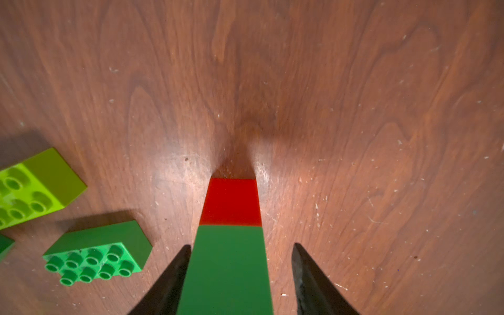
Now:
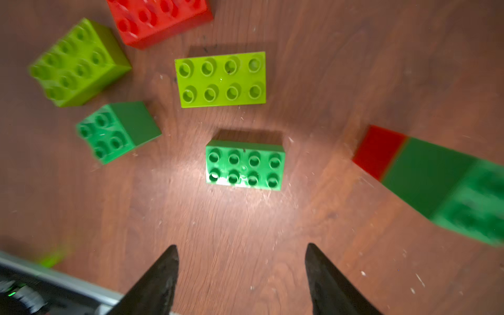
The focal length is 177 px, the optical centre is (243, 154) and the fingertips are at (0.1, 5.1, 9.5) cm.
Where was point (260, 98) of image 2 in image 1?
[56, 203]
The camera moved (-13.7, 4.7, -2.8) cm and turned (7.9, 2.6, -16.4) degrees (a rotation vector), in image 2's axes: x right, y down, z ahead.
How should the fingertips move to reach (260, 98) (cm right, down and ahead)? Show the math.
Match in image 1: (56, 203)
Lens distortion: small
Corrected for the turn = (56, 203) rotated by (-7.9, -2.6, 16.4) degrees = (22, 172)
Disparity in x = 22 − 260 = -238 px
Pixels from centre = 22 − 243 = -221 px
Depth = (focal length × move right − pixels from centre × move ahead) ÷ disparity = (177 × (-13.7) − (-221) × (-2.8)) ÷ (-238) = (-2424.9 − 618.8) ÷ (-238) = -3043.7 ÷ (-238) = 12.8 cm
Right of the camera ≈ 1.2 cm
Down from the camera ≈ -3.8 cm
Offset = (right, down, depth) − fingertips = (1.2, -3.8, 12.8) − (0.1, 5.1, 9.5) = (1.1, -8.9, 3.3) cm
Is that point where the fingertips would close? no
